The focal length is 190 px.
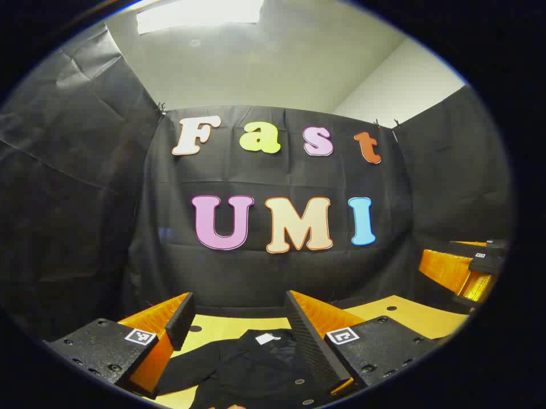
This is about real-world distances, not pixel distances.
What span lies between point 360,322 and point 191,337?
600 millimetres

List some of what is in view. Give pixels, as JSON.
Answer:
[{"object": "yellow table", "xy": [393, 312]}, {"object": "black buttoned garment", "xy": [253, 363]}]

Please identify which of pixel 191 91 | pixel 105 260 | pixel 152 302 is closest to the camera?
pixel 105 260

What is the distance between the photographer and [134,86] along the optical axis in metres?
0.509

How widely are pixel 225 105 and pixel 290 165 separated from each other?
0.654 m

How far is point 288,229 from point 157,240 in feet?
2.183

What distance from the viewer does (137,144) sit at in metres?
0.705

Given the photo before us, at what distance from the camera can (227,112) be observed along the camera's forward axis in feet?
3.243

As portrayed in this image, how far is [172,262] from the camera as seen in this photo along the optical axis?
29.63 inches

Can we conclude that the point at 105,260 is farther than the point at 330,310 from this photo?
Yes

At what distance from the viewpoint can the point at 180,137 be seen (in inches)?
36.18

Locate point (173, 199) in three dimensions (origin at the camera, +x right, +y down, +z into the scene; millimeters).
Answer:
(-515, -30, 831)

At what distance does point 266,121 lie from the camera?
984mm

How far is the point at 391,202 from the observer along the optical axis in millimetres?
902

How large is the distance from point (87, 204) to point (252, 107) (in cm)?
109.5

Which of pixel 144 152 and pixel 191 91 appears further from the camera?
pixel 191 91

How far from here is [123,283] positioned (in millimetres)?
556

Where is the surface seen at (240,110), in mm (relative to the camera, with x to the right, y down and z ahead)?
(-180, -689, 1000)
